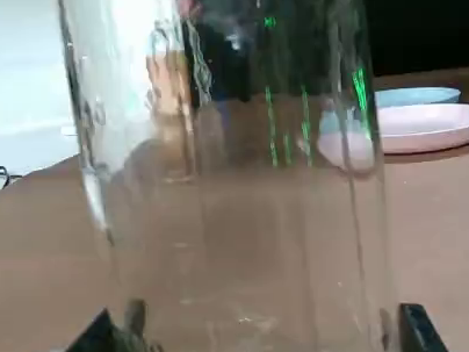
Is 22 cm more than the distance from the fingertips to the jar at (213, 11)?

yes

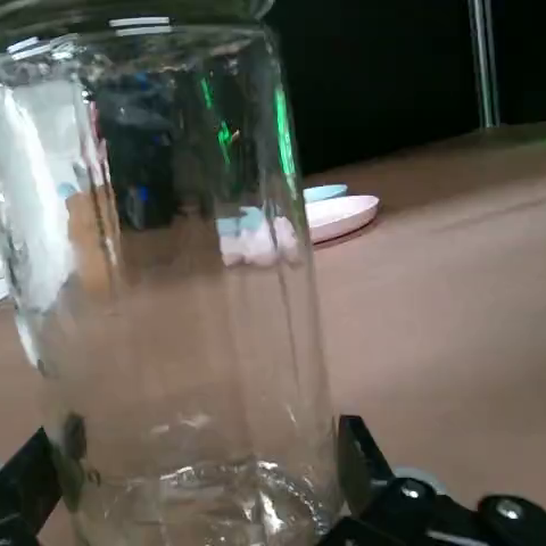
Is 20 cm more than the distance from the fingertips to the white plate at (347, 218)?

no

